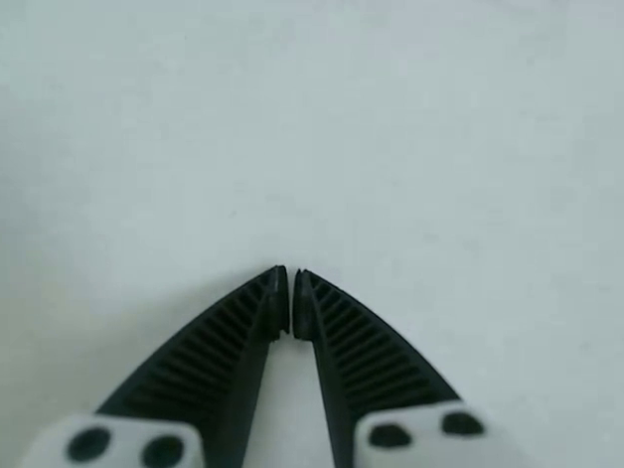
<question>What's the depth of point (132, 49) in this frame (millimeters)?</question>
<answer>140</answer>
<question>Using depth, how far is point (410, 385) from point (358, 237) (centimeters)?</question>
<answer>7.1</answer>
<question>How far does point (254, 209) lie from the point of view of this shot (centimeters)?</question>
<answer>14.7</answer>
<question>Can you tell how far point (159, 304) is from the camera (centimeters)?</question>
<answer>14.4</answer>
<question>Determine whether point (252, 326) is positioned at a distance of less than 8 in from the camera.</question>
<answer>Yes.</answer>
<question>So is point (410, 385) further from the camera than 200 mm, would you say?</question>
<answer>No.</answer>
